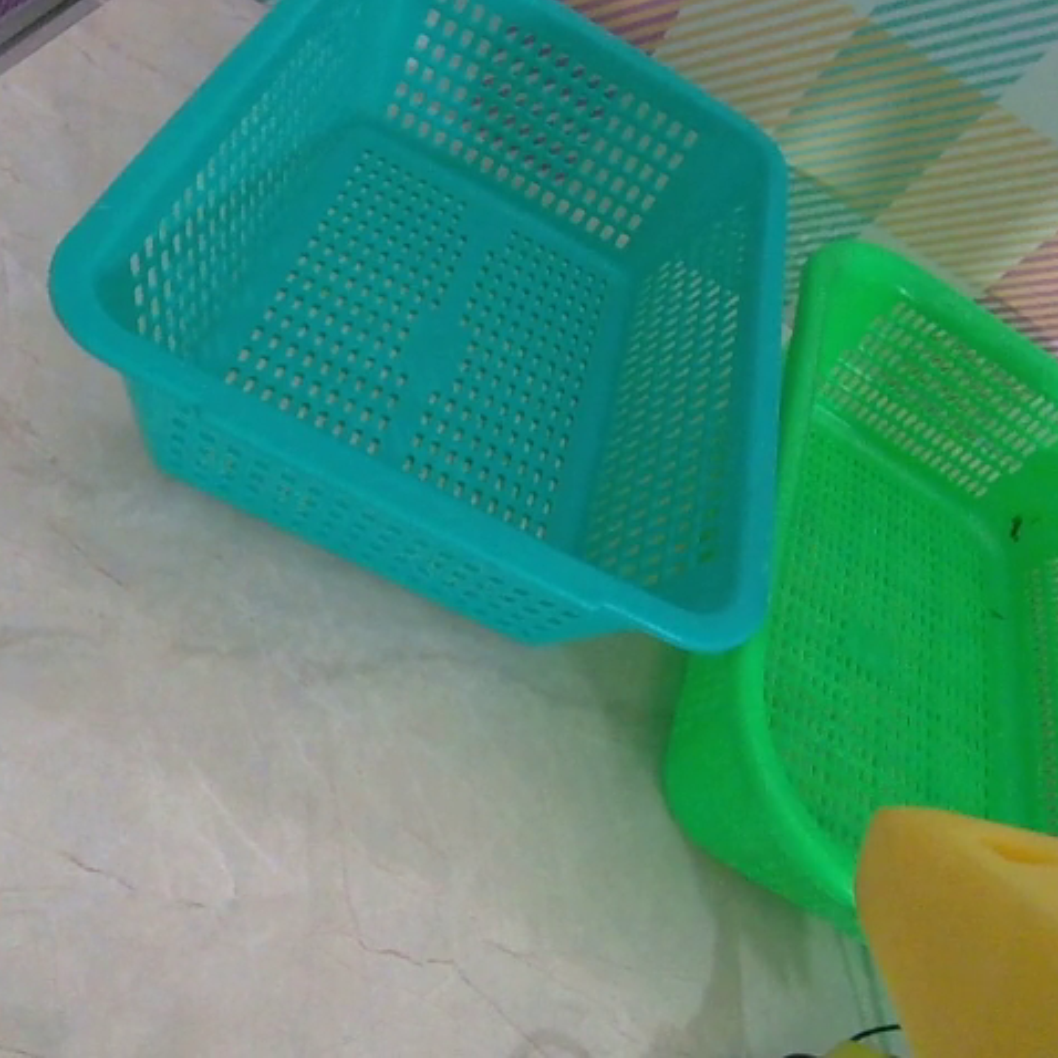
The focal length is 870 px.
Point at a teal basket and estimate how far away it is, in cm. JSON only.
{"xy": [430, 293], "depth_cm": 46.7}
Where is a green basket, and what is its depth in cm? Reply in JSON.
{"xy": [941, 660], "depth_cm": 47.8}
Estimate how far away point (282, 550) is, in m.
0.36
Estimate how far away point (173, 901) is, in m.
0.29
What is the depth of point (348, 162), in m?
0.49
